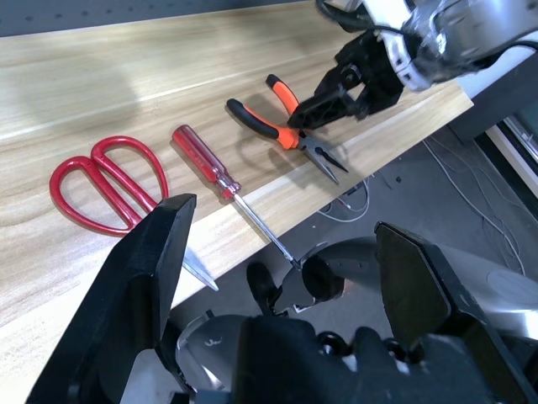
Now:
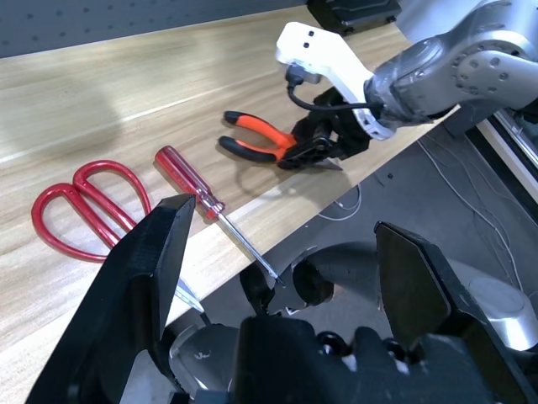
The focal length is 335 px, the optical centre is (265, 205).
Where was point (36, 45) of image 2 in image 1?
[59, 21]
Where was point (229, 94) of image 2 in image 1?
[245, 80]
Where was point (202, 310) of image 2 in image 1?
[216, 290]
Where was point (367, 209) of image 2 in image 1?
[375, 212]
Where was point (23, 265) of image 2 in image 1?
[40, 235]
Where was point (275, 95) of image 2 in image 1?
[291, 83]
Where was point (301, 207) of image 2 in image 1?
[313, 194]
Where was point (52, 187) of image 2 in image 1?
[70, 159]
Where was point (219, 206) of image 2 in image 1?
[236, 186]
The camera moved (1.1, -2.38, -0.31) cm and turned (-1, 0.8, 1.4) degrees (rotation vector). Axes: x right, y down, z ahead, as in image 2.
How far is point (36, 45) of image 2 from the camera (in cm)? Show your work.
Match in image 1: (59, 21)
Lens distortion: small
Without the rotation = (59, 21) rotated by (1, -0.8, -1.4) degrees = (46, 17)
Parallax in y = 17 − 45 = -28 px
Pixels from centre = 17 − 205 = -188 px
Depth = (focal length × move down − pixels from centre × move ahead) ÷ parallax = (335 × (-2.38) − (-188) × (-0.31)) ÷ (-28) = (-797.3 − 58.28) ÷ (-28) = -855.58 ÷ (-28) = 30.6 cm
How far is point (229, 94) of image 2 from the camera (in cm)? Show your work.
Match in image 1: (245, 80)
Lens distortion: small
Without the rotation = (245, 80) rotated by (1, -0.8, -1.4) degrees = (237, 74)
Parallax in y = 74 − 94 = -20 px
Pixels from centre = 74 − 205 = -131 px
Depth = (focal length × move down − pixels from centre × move ahead) ÷ parallax = (335 × (-2.38) − (-131) × (-0.31)) ÷ (-20) = (-797.3 − 40.61) ÷ (-20) = -837.91 ÷ (-20) = 41.9 cm
